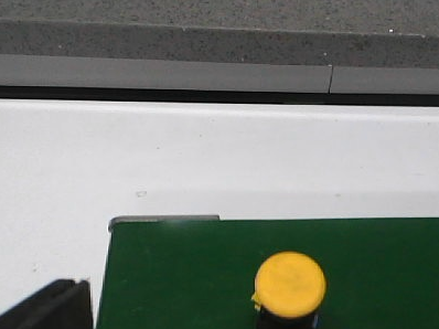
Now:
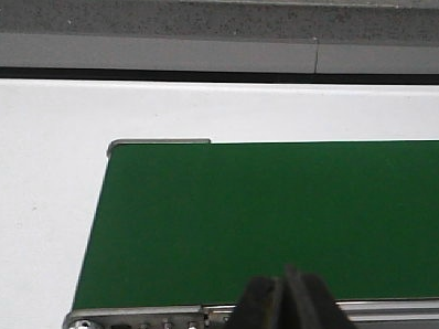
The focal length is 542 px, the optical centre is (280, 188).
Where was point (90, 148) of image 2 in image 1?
[90, 190]
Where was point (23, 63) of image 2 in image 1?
[12, 83]
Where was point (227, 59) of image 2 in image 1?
[234, 81]
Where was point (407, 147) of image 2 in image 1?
[429, 226]
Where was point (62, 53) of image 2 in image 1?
[53, 75]
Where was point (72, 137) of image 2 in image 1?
[69, 179]
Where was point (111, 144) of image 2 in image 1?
[112, 220]
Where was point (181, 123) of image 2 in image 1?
[185, 159]
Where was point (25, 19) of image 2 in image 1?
[11, 43]
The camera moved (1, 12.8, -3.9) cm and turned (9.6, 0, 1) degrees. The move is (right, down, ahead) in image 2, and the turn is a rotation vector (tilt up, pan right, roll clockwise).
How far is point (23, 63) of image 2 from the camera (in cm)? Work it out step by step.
Match in image 1: (12, 83)
Lens distortion: small
Corrected for the turn = (12, 83) rotated by (-9.6, 0, -1) degrees = (16, 180)
Parallax in y = 180 − 63 = 117 px
Pixels from centre = 180 − 188 = -8 px
Depth = (focal length × move down − pixels from centre × move ahead) / parallax = (542 × 12.8 − (-8) × (-3.9)) / 117 = (6937.6 − 31.2) / 117 = 6906.4 / 117 = 59.0 cm
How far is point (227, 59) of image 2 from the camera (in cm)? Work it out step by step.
Match in image 1: (234, 81)
Lens distortion: small
Corrected for the turn = (234, 81) rotated by (-9.6, 0, -1) degrees = (234, 174)
Parallax in y = 174 − 59 = 115 px
Pixels from centre = 174 − 188 = -14 px
Depth = (focal length × move down − pixels from centre × move ahead) / parallax = (542 × 12.8 − (-14) × (-3.9)) / 115 = (6937.6 − 54.6) / 115 = 6883 / 115 = 59.9 cm
